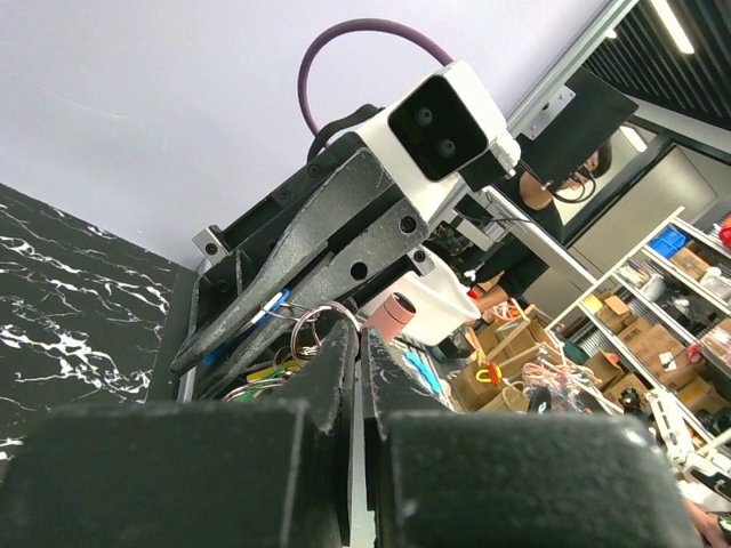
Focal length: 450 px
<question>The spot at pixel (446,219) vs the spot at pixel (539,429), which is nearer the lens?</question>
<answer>spot at pixel (539,429)</answer>
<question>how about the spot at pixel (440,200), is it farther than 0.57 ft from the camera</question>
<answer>Yes.</answer>
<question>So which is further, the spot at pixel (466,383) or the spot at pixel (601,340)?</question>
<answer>spot at pixel (601,340)</answer>
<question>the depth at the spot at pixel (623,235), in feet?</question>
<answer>15.3</answer>
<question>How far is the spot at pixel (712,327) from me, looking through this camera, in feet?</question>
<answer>12.0</answer>
